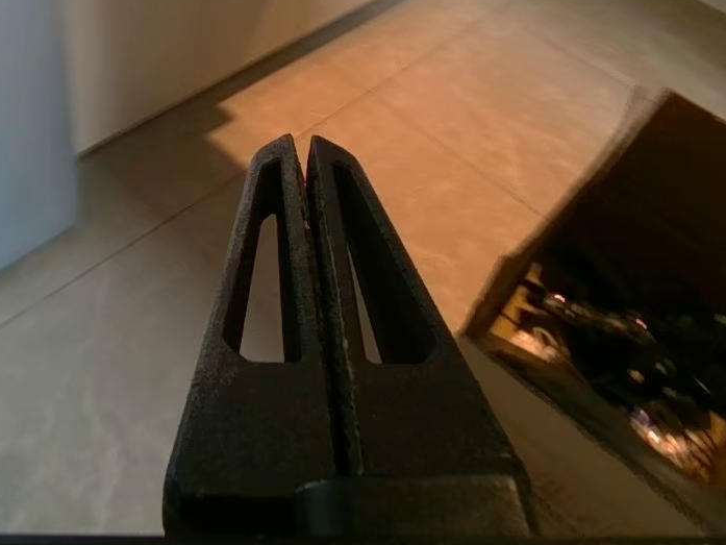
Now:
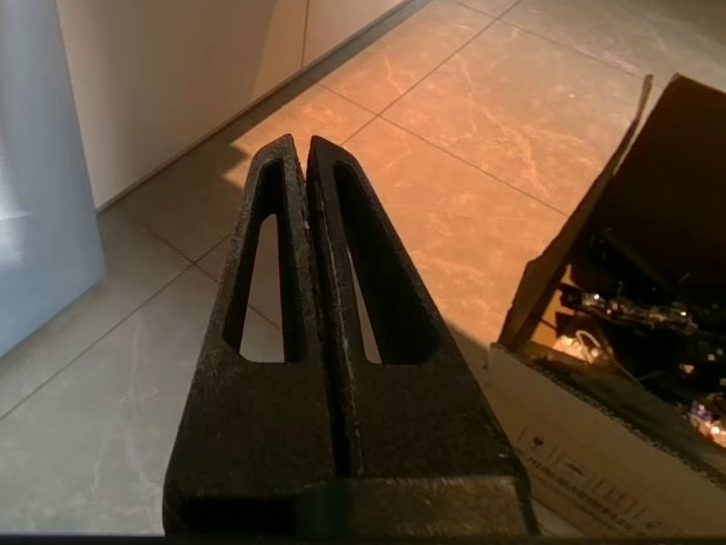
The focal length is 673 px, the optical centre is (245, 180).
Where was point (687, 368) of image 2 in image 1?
[636, 375]
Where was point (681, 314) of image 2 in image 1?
[637, 322]
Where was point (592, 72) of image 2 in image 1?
[582, 76]
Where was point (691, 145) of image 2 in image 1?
[670, 160]
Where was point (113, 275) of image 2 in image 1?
[86, 221]
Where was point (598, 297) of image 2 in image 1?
[560, 297]
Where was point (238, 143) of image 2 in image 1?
[225, 104]
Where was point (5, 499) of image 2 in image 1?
out of view
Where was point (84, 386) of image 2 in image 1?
[47, 328]
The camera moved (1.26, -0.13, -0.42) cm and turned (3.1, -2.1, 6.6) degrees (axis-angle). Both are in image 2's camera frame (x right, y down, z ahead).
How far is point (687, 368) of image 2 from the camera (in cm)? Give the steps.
Same point in image 1: (636, 375)
Lens distortion: too large to triangulate
Estimated depth ≈ 103.7 cm
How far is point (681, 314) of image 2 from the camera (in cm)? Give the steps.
Same point in image 1: (637, 322)
Lens distortion: small
Without the rotation = (637, 322) rotated by (-3.1, 2.1, -6.6) degrees = (692, 315)
Shift in x = 692 − 681 = 11 px
Pixels from centre = 692 − 245 = 447 px
Depth = (focal length × move right − pixels from centre × move ahead) ÷ shift = (673 × 1.26 − 447 × (-0.42)) ÷ 11 = (847.98 − (-187.74)) ÷ 11 = 1035.72 ÷ 11 = 94.2 cm
